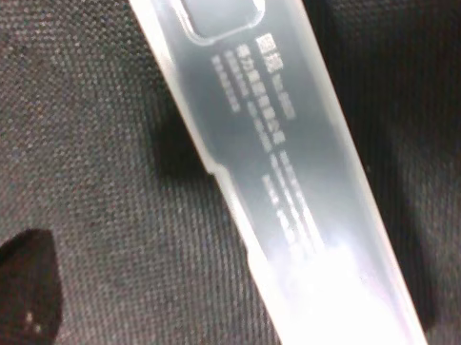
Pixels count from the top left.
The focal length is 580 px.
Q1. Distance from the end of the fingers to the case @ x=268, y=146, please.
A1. 0.025 m

